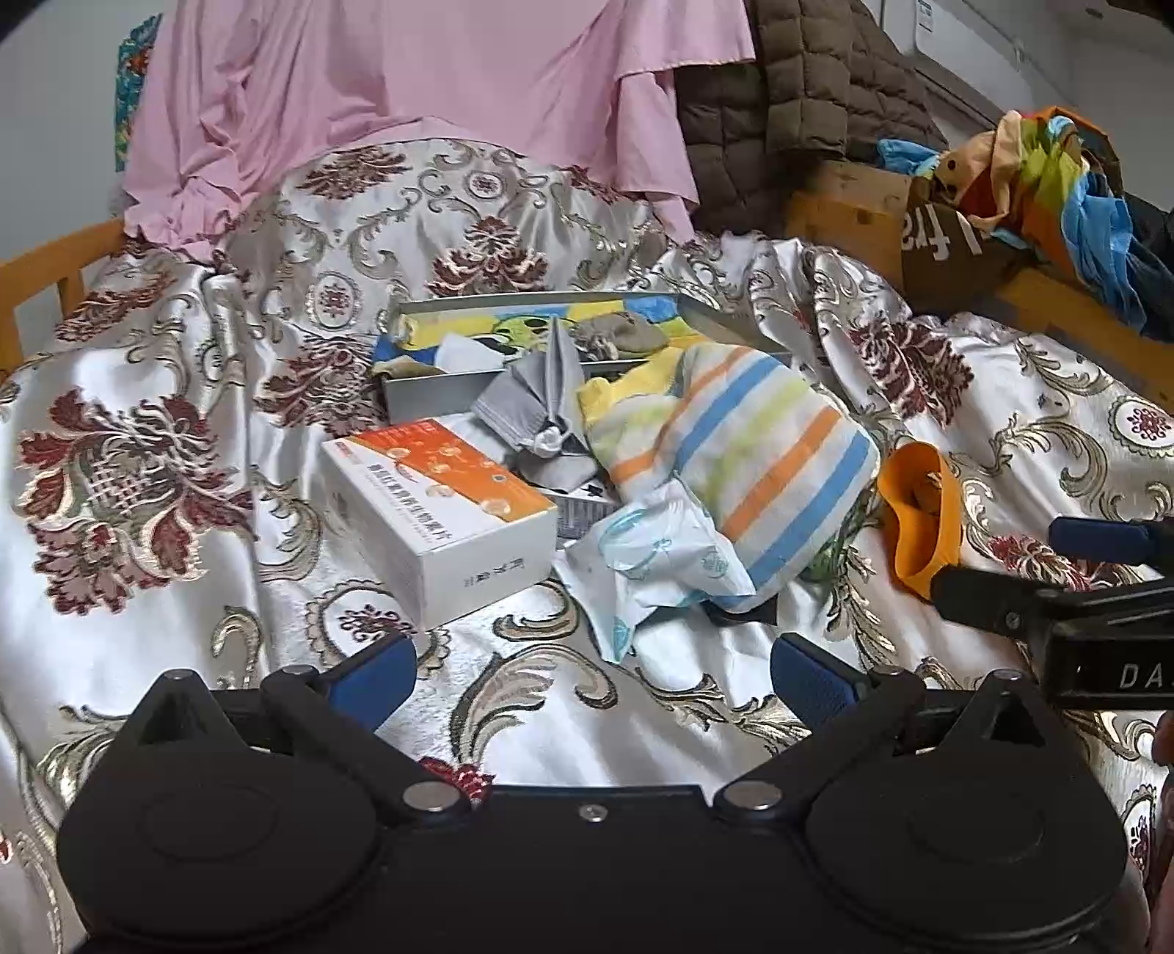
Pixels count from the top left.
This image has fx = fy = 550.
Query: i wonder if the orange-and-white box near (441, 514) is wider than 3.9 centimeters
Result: Yes
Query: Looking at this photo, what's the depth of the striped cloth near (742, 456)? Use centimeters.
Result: Somewhere near 26 centimeters.
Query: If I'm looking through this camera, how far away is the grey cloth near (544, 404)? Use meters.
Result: I'd say 0.32 meters.
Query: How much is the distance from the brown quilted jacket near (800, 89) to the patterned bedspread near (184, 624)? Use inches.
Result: Straight line: 38 inches.
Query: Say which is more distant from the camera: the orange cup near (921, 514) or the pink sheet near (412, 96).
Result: The pink sheet, I'd say.
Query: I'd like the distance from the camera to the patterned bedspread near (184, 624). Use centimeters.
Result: Around 18 centimeters.
